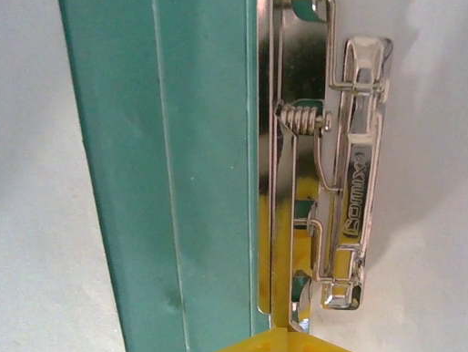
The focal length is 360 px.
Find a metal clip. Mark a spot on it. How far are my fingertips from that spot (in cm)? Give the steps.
Where the fingertips would meet: pixel (287, 349), depth: about 9.3 cm
Metal clip: pixel (308, 251), depth: about 8.8 cm
Ahead = object depth - fingertip depth = 8.8 - 9.3 = -0.5 cm
Right of the fingertips: about 0.5 cm
Down from the fingertips: about -2.6 cm
Total distance = sqrt(ahead^2 + right^2 + down^2) = sqrt((-0.5)^2 + 0.5^2 + (-2.6)^2) = 2.7 cm
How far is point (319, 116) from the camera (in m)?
0.077
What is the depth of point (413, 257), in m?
0.099
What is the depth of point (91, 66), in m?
0.078
